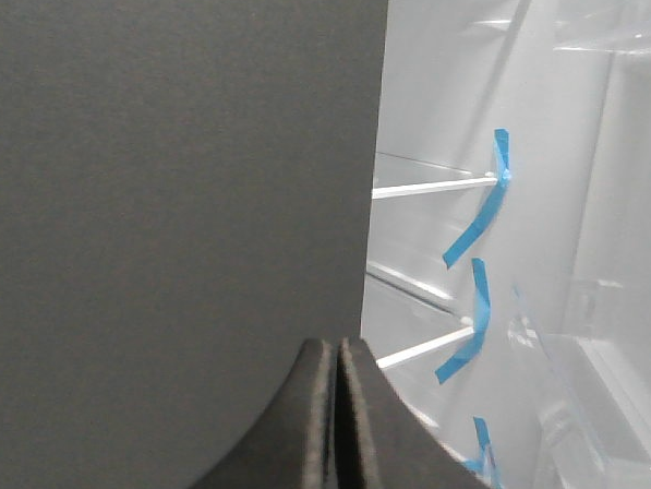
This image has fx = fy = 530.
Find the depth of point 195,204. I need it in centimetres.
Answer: 34.1
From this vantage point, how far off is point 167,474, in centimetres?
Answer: 39.0
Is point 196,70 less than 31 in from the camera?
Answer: Yes
